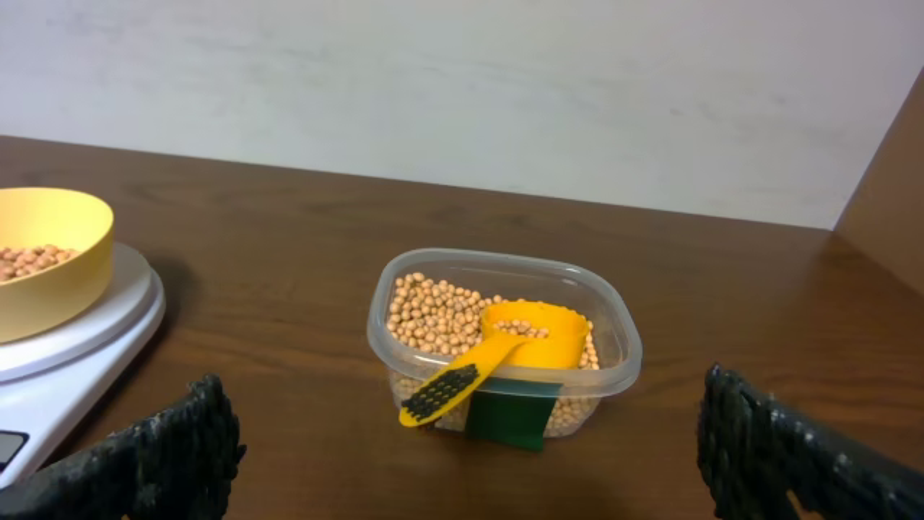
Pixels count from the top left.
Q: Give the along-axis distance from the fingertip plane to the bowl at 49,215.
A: 8.6 in or so.
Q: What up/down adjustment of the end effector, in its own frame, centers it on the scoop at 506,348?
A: It's 2.9 in down in the gripper's frame.
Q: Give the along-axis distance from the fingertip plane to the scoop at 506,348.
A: 5.2 in or so.
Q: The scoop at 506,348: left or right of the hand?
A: I'd say right.
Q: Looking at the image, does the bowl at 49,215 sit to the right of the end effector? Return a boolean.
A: False
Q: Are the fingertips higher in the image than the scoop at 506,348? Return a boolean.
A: False.
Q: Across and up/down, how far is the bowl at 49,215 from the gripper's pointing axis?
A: Go 10.8 in left and 1.3 in down.
